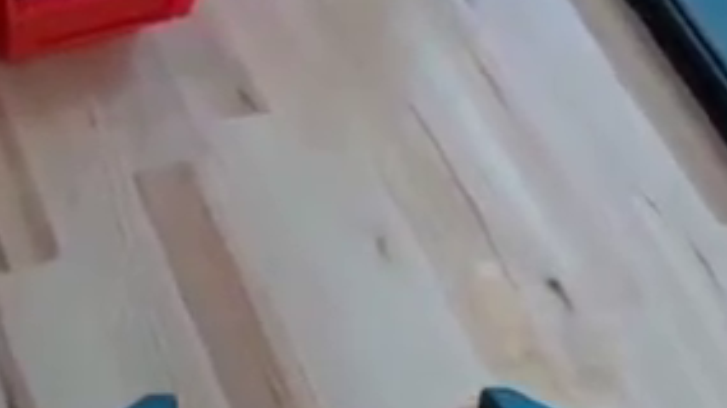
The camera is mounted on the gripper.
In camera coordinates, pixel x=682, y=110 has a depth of 23.4 in.
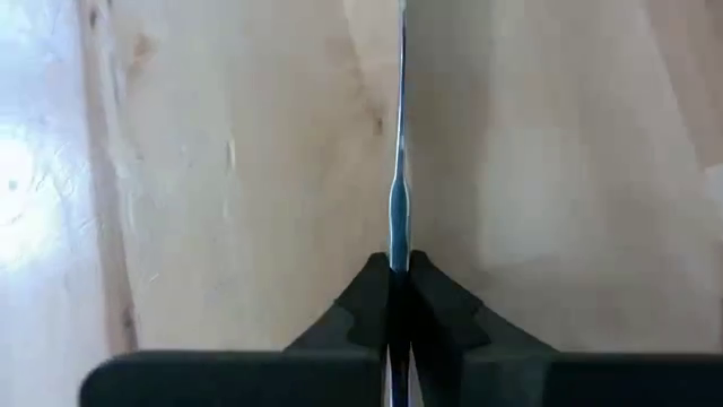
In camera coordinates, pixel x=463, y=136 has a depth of 3.9 in.
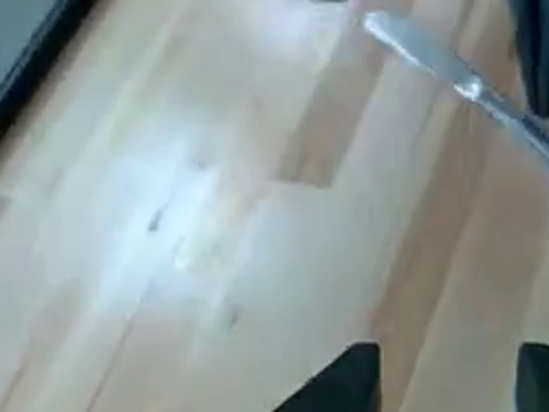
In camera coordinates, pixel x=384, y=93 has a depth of 17.2 in.
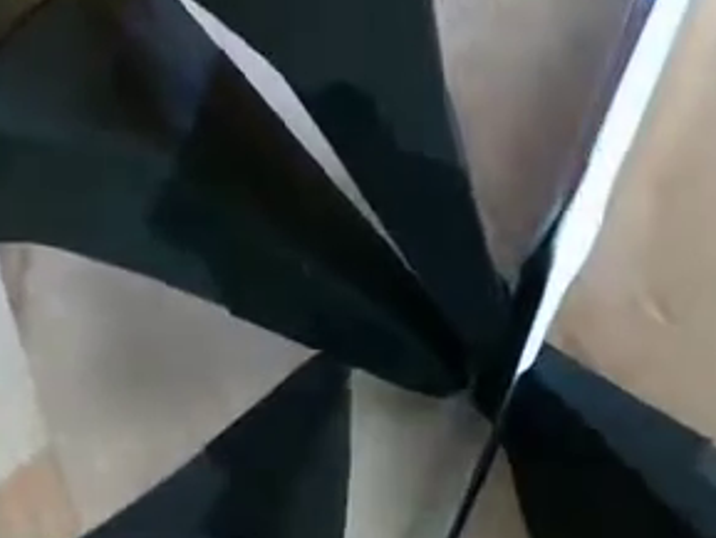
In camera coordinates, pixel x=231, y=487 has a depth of 2.6 in.
